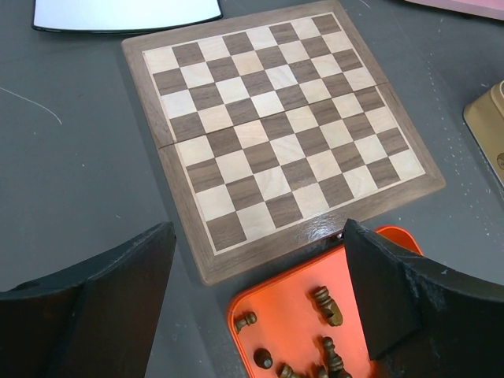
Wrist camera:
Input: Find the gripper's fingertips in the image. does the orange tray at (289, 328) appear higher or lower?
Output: Lower.
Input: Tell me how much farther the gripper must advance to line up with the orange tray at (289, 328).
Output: 0.6 centimetres.
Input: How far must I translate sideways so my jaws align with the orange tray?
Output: Right by 3.1 centimetres.
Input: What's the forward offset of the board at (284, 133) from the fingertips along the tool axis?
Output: 18.0 centimetres.
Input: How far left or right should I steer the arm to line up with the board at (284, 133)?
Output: Right by 2.8 centimetres.
